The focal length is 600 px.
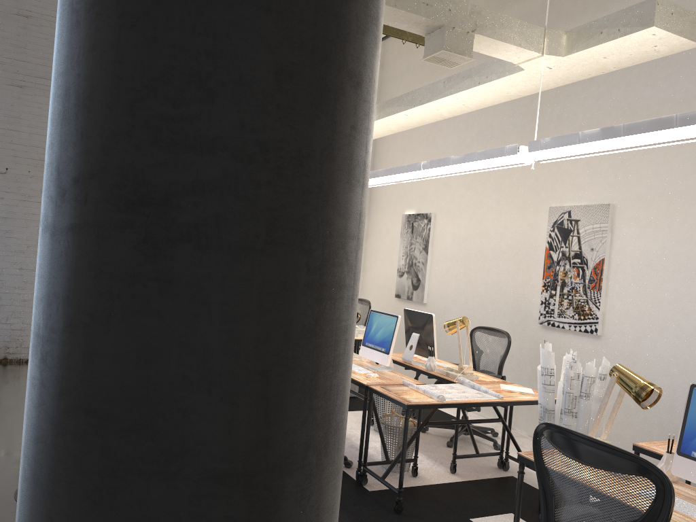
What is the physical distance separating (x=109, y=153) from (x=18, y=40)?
7.84 m

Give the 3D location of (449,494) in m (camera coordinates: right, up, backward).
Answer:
(0.73, -1.61, -4.33)

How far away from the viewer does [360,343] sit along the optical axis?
806cm

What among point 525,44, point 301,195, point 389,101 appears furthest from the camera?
point 389,101

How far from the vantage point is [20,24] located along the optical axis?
23.7 feet

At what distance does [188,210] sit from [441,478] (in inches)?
170

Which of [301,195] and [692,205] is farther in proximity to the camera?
[692,205]

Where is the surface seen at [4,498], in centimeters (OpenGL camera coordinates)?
(-207, -137, -363)

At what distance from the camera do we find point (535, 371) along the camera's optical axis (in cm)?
611

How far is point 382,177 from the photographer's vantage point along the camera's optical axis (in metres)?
5.95

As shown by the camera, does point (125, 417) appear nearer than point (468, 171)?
Yes

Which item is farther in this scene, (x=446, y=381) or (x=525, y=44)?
(x=446, y=381)

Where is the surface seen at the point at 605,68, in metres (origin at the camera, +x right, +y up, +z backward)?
(1.79, 1.40, -4.19)

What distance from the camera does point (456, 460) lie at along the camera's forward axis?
512 centimetres

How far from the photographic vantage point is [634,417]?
5.07 meters

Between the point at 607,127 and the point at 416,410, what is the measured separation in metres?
4.12

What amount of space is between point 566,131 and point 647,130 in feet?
9.29

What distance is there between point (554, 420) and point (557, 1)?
14.5 ft

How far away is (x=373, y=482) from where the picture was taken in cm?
444

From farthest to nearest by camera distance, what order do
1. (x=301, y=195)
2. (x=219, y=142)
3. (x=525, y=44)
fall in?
(x=525, y=44) → (x=301, y=195) → (x=219, y=142)

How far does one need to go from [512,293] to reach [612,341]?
4.46 ft

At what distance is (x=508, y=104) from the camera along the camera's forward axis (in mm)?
6775

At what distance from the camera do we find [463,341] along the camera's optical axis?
7168mm
